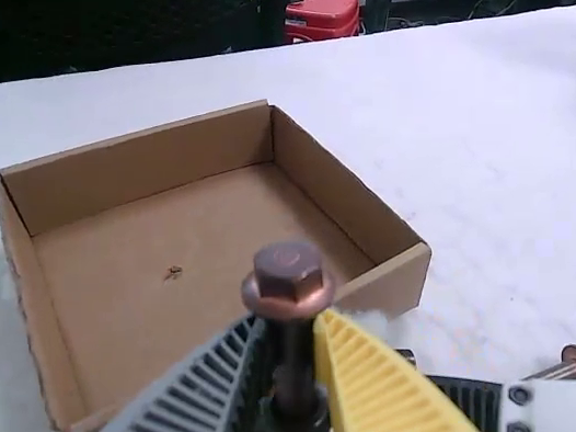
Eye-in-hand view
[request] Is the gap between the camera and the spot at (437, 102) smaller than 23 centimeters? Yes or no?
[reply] No
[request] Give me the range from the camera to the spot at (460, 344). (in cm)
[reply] 22.4
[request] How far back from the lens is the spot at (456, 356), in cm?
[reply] 21.9
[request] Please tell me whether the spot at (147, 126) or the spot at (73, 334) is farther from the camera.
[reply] spot at (147, 126)
